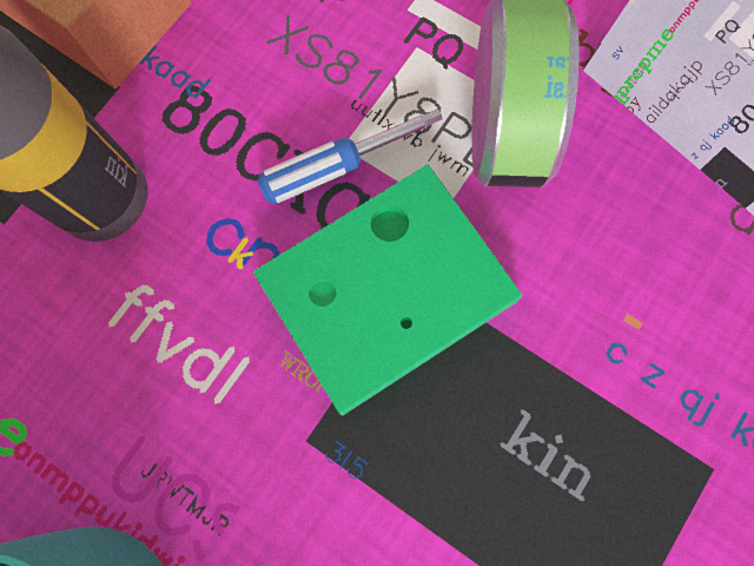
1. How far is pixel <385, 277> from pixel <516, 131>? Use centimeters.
9
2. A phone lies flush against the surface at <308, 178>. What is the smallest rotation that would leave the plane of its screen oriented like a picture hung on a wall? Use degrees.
38
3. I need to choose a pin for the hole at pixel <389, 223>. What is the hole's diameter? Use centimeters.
2
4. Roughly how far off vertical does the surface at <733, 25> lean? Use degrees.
21
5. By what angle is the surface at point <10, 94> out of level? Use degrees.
69
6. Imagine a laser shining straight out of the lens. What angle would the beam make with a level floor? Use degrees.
76
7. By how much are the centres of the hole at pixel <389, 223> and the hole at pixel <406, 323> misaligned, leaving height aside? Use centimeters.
5
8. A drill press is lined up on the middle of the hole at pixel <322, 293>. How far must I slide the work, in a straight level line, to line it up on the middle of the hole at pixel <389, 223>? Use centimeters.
5
